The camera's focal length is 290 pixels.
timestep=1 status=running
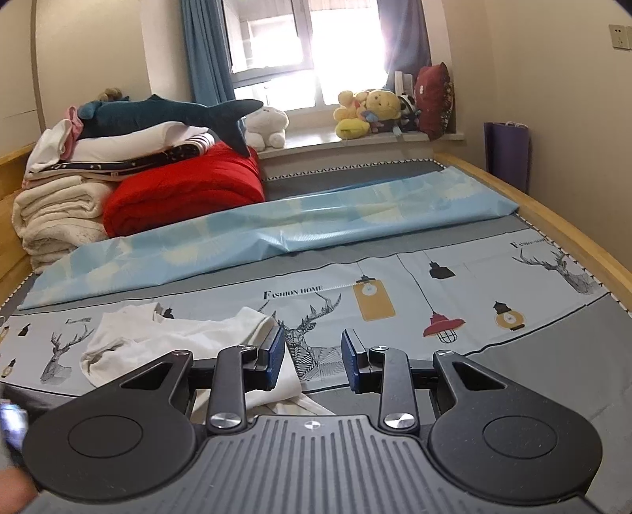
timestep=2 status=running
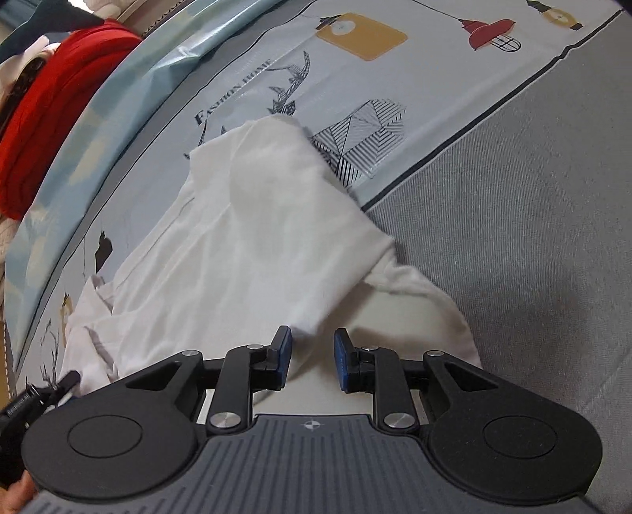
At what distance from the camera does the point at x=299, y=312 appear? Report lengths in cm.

16.9cm

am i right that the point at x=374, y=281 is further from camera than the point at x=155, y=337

No

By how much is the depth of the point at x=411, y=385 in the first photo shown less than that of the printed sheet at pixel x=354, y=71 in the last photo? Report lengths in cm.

17.2cm

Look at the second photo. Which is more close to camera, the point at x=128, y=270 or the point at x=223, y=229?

The point at x=223, y=229

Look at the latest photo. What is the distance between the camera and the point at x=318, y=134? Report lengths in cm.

24.2cm

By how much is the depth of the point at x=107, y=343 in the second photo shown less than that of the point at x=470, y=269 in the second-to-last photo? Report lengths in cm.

28.6cm

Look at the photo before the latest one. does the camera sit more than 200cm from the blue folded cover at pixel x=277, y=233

No

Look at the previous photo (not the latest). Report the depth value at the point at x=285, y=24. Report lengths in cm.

169.1cm

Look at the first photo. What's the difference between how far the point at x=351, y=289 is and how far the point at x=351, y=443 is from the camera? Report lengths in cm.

55.0cm

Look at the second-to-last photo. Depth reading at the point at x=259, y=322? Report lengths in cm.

53.7cm

